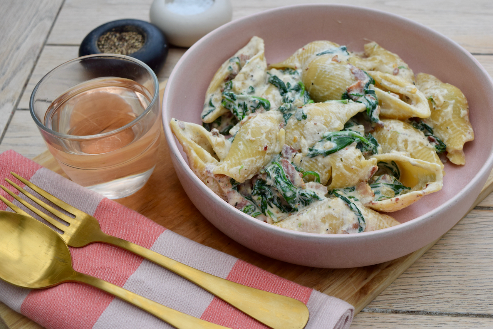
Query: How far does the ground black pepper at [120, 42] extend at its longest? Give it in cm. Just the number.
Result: 4.0
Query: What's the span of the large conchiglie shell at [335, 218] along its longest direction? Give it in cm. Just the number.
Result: 7.0
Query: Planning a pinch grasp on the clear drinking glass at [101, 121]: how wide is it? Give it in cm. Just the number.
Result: 7.9
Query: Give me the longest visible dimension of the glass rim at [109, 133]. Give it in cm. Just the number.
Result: 7.9
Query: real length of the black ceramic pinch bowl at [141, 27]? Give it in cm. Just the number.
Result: 6.9
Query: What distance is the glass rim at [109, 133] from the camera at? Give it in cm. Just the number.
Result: 35.7
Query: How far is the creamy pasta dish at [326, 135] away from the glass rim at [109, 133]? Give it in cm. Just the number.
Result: 13.0
